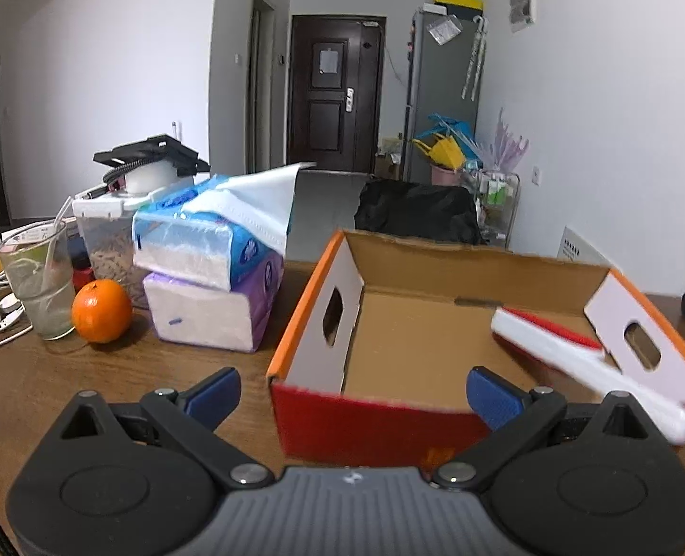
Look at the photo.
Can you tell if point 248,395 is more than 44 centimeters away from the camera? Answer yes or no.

no

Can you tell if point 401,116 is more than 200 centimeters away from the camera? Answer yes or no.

yes

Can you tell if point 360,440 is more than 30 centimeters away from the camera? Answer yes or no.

no

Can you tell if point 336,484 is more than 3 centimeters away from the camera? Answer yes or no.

yes

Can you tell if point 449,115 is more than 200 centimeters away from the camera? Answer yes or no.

yes

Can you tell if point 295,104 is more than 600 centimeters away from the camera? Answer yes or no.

no

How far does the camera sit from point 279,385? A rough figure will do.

about 17 centimeters

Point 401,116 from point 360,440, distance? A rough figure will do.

about 456 centimeters

